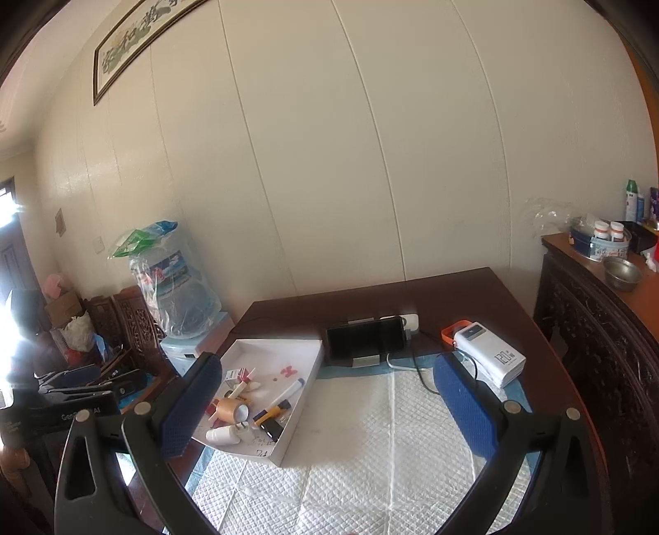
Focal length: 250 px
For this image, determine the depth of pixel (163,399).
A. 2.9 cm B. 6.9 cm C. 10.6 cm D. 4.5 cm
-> B.
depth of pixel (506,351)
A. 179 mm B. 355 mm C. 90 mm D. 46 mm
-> B.
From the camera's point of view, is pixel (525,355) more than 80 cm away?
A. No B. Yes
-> A.
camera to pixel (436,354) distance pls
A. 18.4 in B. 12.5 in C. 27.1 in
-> A.
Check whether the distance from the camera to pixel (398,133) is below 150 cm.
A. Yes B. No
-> A.
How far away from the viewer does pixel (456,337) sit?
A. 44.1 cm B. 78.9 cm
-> A.
